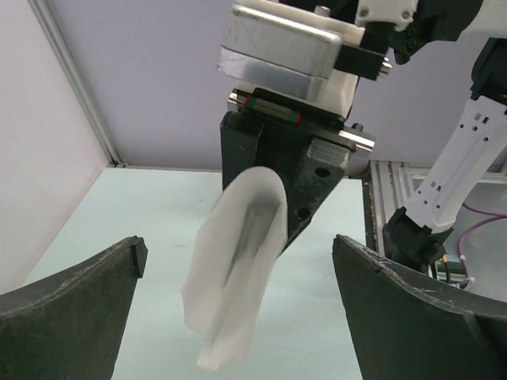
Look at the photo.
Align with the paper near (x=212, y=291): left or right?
That's left.

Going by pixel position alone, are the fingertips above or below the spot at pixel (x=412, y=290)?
The fingertips appear above the spot at pixel (x=412, y=290) in the 2D image.

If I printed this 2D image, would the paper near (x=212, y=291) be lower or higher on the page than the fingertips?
In the 2D image, the paper near (x=212, y=291) appears lower than the fingertips.

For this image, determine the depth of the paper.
Somewhere near 0.171 meters.

